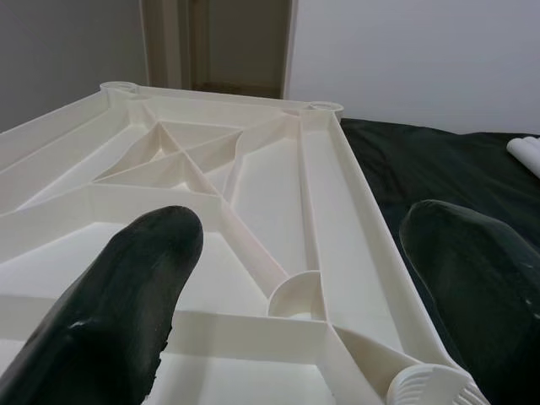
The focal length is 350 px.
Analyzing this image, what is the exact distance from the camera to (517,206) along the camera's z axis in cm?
37.8

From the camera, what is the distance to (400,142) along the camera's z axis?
20.25 inches

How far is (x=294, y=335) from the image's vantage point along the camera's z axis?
0.157 meters

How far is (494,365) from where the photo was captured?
2.53 inches

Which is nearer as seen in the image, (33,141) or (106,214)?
(106,214)

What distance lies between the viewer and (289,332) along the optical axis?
0.511 ft

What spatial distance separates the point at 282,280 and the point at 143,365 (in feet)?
0.432

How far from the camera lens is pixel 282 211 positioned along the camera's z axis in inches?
11.76

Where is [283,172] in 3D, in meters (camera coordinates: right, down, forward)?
(0.010, -0.031, 0.375)

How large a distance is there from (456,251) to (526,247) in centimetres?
1.3

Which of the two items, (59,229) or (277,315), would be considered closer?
(277,315)

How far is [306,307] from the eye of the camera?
183 mm

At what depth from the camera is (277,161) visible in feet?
1.310

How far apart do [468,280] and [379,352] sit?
8.9cm

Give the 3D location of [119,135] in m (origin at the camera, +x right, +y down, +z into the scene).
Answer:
(-0.191, -0.080, 0.421)

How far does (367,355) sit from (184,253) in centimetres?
10.0

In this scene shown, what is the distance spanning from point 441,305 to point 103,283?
0.245ft

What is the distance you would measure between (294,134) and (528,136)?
465mm

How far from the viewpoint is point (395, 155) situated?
1.529 feet

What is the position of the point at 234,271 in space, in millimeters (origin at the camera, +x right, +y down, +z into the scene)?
(-26, 46, 222)

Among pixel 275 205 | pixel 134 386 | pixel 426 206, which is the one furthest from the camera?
pixel 275 205

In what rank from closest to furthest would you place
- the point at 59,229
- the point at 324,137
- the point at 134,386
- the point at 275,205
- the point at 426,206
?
1. the point at 134,386
2. the point at 426,206
3. the point at 59,229
4. the point at 275,205
5. the point at 324,137

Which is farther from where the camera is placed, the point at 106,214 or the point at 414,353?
the point at 106,214
